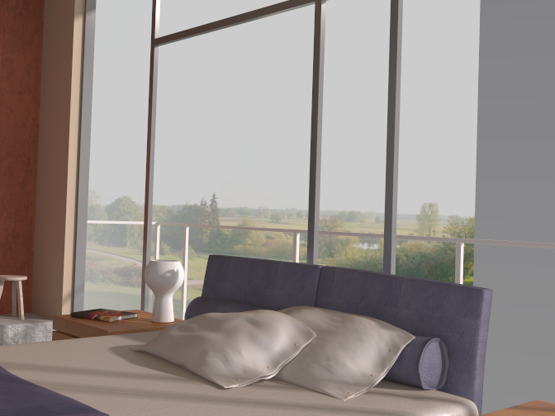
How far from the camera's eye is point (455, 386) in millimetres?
2721

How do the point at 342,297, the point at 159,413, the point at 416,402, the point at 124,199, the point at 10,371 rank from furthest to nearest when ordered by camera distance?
the point at 124,199 > the point at 342,297 > the point at 10,371 > the point at 416,402 > the point at 159,413

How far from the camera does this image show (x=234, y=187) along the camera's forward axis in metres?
22.9

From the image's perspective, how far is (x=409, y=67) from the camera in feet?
76.0

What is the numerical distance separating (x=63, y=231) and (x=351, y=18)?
18.7m

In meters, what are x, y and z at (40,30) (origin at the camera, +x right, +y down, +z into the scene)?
(-2.06, -1.55, 6.30)

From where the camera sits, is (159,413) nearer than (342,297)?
Yes

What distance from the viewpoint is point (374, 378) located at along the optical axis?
8.55 feet

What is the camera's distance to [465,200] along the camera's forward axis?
76.2 feet

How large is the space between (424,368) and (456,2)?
73.5 ft

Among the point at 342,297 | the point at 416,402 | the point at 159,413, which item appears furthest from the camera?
the point at 342,297

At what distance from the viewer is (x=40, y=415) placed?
207 centimetres

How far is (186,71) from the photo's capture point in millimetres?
22801

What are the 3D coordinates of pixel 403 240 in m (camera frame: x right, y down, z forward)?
(3.96, 1.02, 23.11)

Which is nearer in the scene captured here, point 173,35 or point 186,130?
point 173,35

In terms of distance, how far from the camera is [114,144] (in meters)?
22.7

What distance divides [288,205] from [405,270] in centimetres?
421

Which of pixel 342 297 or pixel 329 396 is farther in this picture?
pixel 342 297

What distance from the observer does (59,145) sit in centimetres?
600

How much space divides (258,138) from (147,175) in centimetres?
1776

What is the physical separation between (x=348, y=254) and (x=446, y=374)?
20.4 metres

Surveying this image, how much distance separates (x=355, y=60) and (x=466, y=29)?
12.1ft

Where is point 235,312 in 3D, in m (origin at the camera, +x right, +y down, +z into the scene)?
(-0.19, 0.49, 3.41)
